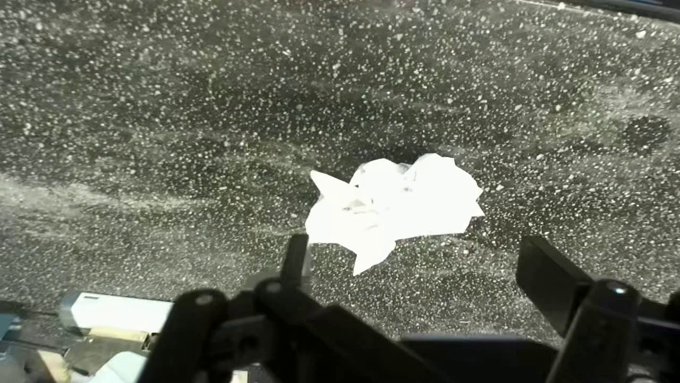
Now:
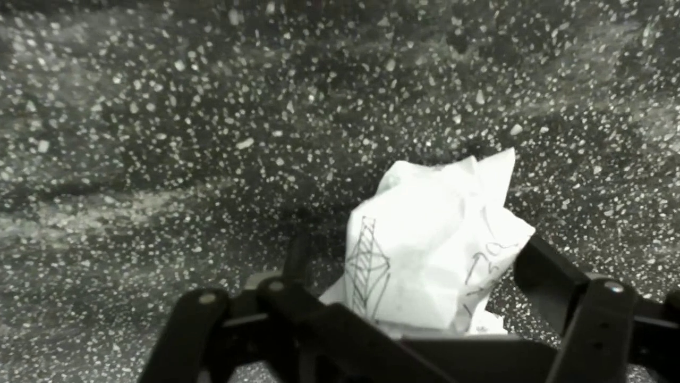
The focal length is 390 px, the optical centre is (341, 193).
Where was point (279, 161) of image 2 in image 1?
[237, 197]
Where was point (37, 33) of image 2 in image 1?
[143, 133]
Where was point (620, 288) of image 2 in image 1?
on the gripper
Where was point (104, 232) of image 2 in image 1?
[149, 210]
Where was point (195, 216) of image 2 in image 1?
[194, 212]
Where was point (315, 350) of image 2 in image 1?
on the gripper
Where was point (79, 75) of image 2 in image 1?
[157, 150]
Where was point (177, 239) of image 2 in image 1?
[183, 220]
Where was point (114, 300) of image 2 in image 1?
[144, 241]
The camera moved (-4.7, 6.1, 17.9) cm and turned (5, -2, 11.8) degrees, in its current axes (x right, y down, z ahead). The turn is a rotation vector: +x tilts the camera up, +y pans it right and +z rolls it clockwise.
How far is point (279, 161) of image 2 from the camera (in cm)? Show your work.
Match in image 1: (237, 197)
Lens distortion: small
With the camera's turn undone = (237, 197) rotated by (-5, 2, -11.8) degrees = (257, 251)
Shift in y = 251 - 161 = 90 px
Pixels from centre = 251 - 193 = 58 px
Depth = (focal length · move down - pixels from centre · move ahead) / shift = (390 · 6.1 - 58 · 17.9) / 90 = (2379 - 1038.2) / 90 = 1340.8 / 90 = 14.9 cm
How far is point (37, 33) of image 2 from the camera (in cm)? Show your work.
Match in image 1: (143, 133)
Lens distortion: small
With the camera's turn undone = (143, 133) rotated by (-5, 2, -11.8) degrees = (156, 207)
Shift in y = 207 - 33 = 174 px
Pixels from centre = 207 - 193 = 14 px
Depth = (focal length · move down - pixels from centre · move ahead) / shift = (390 · 6.1 - 14 · 17.9) / 174 = (2379 - 250.6) / 174 = 2128.4 / 174 = 12.2 cm
